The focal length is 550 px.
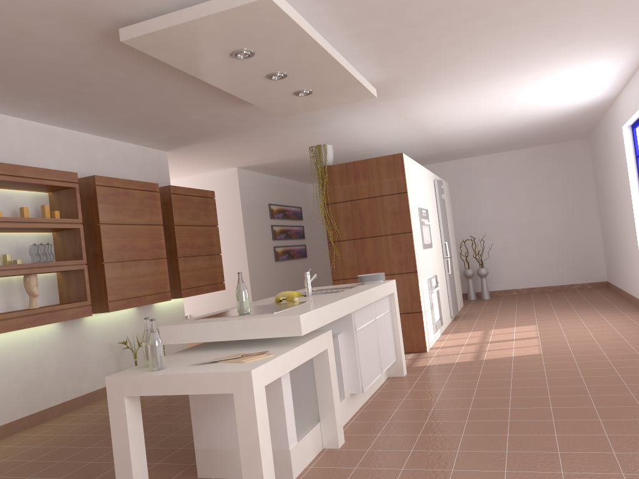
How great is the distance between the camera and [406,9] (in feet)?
11.0

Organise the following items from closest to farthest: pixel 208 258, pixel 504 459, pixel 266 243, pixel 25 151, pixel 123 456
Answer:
pixel 123 456, pixel 504 459, pixel 25 151, pixel 208 258, pixel 266 243

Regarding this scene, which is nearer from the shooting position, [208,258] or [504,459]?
[504,459]

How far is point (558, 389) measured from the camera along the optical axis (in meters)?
3.69

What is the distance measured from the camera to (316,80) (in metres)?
4.08

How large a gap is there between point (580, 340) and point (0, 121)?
538cm

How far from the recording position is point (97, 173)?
5.38m

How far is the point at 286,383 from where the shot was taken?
9.05ft

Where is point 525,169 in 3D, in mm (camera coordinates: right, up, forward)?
(3560, 1212, 9552)

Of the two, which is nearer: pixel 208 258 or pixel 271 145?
pixel 208 258

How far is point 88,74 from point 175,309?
315cm

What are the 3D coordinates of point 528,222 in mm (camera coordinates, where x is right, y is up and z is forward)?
(3612, 285, 9547)

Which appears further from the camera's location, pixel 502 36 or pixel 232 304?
pixel 232 304

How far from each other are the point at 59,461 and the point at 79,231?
189 cm

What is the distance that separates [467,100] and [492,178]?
14.1ft

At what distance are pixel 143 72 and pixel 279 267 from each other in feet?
17.9

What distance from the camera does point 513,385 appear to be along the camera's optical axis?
3.91 meters

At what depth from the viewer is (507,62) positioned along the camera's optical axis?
464 centimetres

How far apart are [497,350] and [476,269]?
4.84m

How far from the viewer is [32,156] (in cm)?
467

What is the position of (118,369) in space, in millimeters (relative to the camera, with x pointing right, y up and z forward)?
(-1933, -1250, 5316)

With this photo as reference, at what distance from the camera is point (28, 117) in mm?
4601

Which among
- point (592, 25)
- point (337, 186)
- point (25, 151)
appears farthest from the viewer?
point (337, 186)
